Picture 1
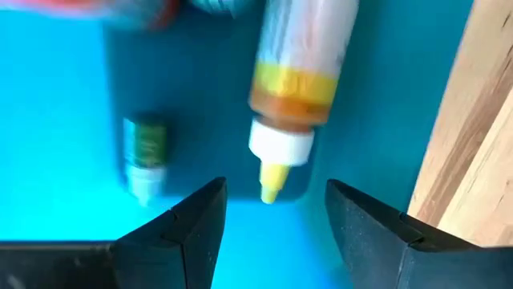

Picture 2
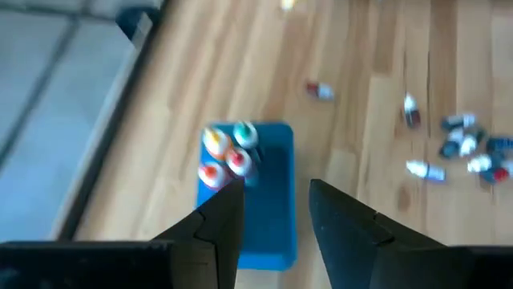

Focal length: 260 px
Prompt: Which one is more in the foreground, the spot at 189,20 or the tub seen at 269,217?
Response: The tub seen at 269,217.

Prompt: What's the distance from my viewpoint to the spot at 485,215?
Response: Somewhere near 13.8 in.

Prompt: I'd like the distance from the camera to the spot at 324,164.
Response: The camera is 15.6 in from the spot at 324,164.

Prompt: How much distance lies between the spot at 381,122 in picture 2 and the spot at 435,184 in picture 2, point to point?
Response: Estimated: 4.6 in.

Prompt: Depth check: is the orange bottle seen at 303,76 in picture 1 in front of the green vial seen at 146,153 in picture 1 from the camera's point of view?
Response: yep

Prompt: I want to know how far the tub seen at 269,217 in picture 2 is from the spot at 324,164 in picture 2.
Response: My estimate is 4.5 in.

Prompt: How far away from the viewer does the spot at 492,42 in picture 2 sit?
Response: Roughly 17.1 in from the viewpoint.

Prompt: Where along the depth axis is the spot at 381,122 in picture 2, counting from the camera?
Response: About 16.1 in.

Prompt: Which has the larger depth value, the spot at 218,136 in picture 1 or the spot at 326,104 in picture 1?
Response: My answer is the spot at 218,136 in picture 1.

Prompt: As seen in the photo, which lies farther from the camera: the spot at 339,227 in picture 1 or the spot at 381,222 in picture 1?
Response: Probably the spot at 339,227 in picture 1.

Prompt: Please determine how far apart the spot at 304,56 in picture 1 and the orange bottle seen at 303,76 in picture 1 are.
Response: Approximately 0.3 in.

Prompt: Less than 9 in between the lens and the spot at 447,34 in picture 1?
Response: yep

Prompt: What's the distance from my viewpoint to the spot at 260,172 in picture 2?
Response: Depth: 15.8 in.

